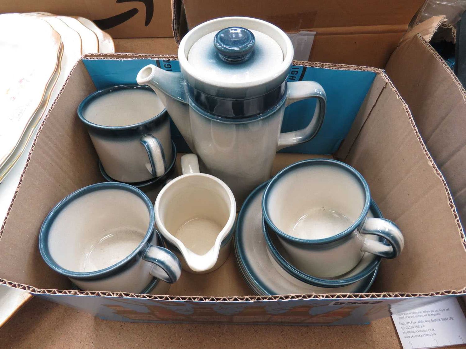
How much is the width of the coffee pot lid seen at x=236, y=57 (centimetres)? 9.2 centimetres
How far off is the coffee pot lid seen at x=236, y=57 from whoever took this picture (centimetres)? 33.6 centimetres
